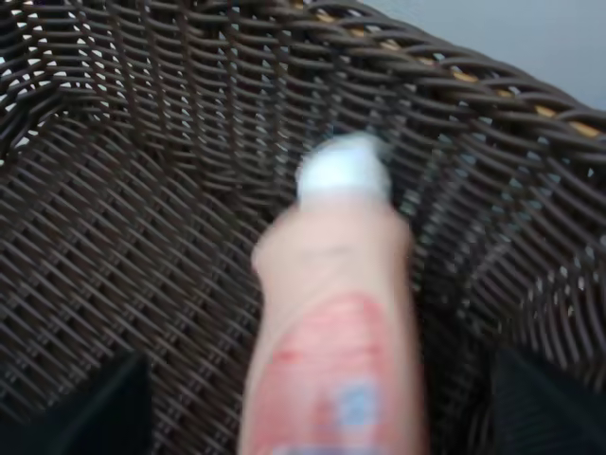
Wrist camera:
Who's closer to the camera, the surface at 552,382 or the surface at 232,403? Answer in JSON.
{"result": "surface at 552,382"}

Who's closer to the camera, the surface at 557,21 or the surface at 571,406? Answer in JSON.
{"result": "surface at 571,406"}

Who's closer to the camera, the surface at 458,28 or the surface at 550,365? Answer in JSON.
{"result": "surface at 550,365"}

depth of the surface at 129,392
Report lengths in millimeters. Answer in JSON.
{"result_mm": 114}

